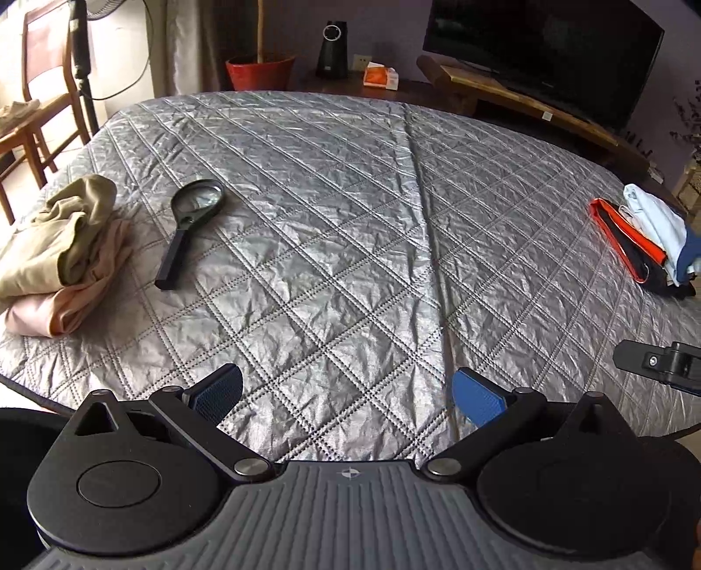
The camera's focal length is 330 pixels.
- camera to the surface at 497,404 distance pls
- 9.8 cm.
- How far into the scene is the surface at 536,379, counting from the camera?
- 25.3 cm.
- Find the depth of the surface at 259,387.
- 22.7 cm.
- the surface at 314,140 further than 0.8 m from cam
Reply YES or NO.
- NO.
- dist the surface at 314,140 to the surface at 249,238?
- 23.7 cm.
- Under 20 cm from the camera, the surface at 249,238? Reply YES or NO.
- NO.
